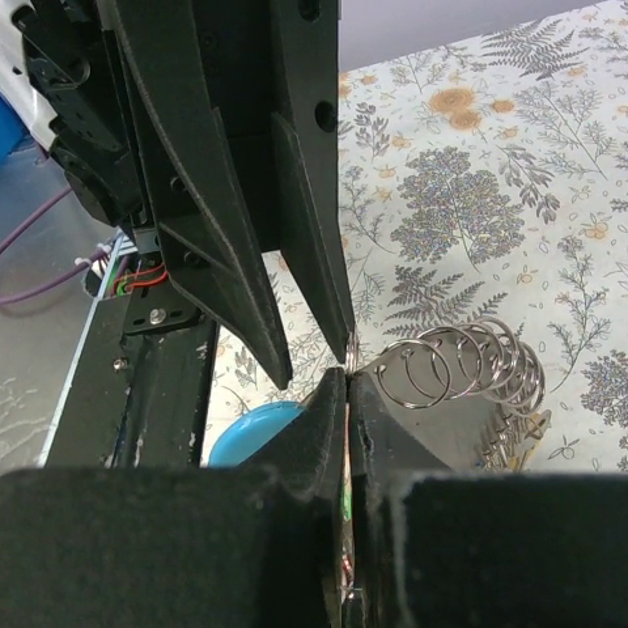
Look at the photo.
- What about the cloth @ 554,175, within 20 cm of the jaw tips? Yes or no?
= No.
